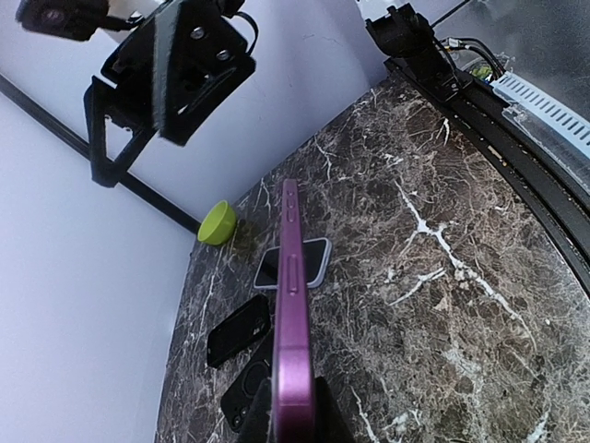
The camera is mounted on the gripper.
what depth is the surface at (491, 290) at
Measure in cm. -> about 24.3 cm
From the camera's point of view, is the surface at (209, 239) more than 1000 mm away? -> no
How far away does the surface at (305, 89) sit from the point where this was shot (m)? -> about 0.712 m
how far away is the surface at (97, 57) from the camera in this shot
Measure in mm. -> about 624 mm
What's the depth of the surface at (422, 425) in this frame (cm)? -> about 21.8 cm
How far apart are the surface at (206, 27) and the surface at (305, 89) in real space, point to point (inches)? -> about 24.0 in
